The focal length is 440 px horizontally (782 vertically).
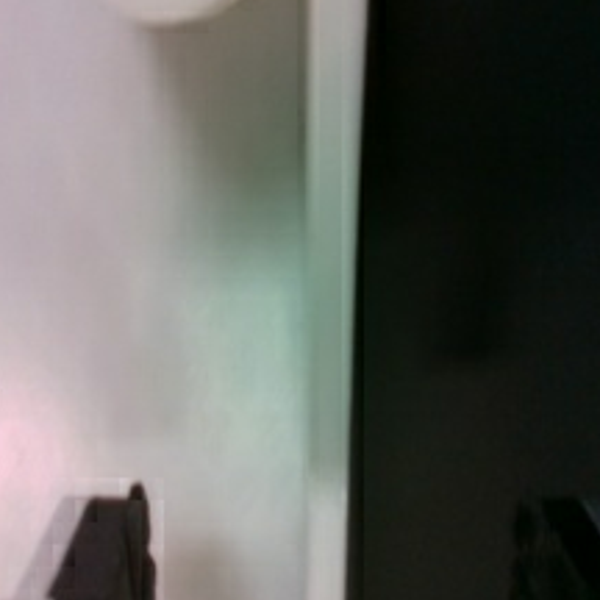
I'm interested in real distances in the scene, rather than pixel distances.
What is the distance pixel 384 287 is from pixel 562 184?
0.041 meters

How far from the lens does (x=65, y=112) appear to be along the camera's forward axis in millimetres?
90

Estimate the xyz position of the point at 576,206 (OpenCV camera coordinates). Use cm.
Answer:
(6.3, -1.2, 10.0)

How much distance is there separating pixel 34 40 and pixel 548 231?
11.2 centimetres

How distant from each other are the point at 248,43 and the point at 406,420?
0.063m

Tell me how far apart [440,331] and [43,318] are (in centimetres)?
9.1

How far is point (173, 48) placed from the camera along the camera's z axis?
8.9cm

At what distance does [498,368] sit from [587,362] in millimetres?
22

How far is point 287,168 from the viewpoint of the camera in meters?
0.095

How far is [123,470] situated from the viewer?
10.7 centimetres

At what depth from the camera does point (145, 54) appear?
3.51 inches

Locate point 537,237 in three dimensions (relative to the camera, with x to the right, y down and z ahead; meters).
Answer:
(0.054, -0.008, 0.101)

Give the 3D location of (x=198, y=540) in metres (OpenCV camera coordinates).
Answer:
(-0.026, 0.034, 0.112)

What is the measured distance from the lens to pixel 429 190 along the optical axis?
0.320ft

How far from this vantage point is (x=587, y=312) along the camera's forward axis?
0.105 metres

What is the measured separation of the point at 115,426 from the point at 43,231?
29 mm

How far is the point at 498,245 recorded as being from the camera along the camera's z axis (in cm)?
10.1

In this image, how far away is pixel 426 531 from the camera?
116 mm
